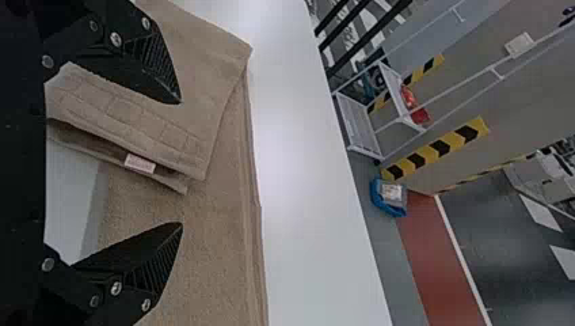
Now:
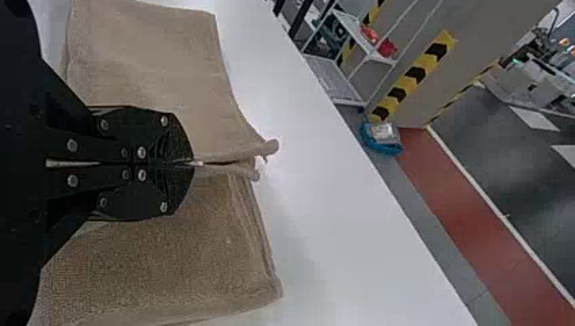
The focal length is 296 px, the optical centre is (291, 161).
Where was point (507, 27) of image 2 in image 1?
[541, 132]
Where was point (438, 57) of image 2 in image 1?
[466, 140]
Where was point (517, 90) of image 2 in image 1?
[532, 181]
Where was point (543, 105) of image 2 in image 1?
[552, 201]
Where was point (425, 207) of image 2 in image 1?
[410, 279]
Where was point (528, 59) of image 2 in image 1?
[549, 152]
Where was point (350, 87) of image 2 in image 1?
[373, 138]
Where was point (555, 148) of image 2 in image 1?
[552, 249]
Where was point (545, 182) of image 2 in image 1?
[535, 284]
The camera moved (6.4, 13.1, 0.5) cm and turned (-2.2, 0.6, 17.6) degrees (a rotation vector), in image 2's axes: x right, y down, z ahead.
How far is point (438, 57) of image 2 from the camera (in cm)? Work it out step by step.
Same point in image 1: (466, 140)
Lens distortion: small
With the camera's turn undone = (466, 140) rotated by (2.2, -0.6, -17.6) degrees = (447, 77)
Disparity in y = 77 - 57 = 20 px
Pixels from centre = 77 - 161 = -84 px
Depth = (focal length * move down - pixels from centre * move ahead) / disparity = (296 * 13.1 - (-84) * 0.5) / 20 = (3877.6 - (-42)) / 20 = 3919.6 / 20 = 196.0 cm
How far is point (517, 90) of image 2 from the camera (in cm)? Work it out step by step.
Same point in image 1: (532, 181)
Lens distortion: small
With the camera's turn undone = (532, 181) rotated by (2.2, -0.6, -17.6) degrees = (521, 97)
Disparity in y = 97 - 90 = 7 px, too small to triangulate
Depth by eye ≈ 590.1 cm
